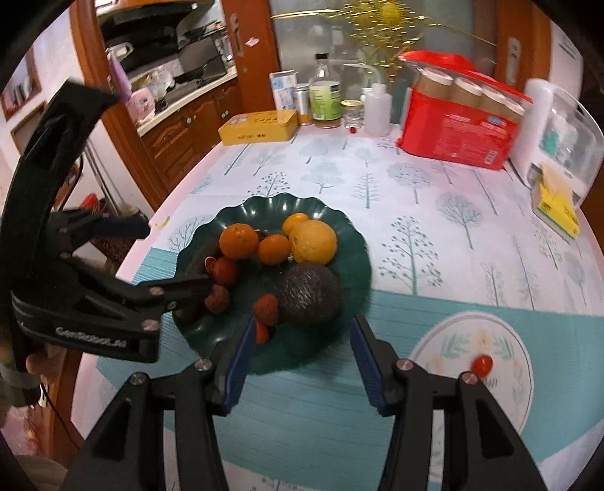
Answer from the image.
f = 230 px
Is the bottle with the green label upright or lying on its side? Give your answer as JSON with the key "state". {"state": "upright"}
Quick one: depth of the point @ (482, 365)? Roughly 164 mm
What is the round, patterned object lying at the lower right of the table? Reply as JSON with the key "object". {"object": "plate"}
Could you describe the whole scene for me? A black gripper reaches over a table covered with a white, tree-patterned cloth and a teal runner, where a dark green bowl holds fruit. Bottles, a yellow box and a red plastic package stand toward the back of the table. Behind it are wooden-framed glass doors, and a kitchen with wooden cabinets is visible at the upper left.
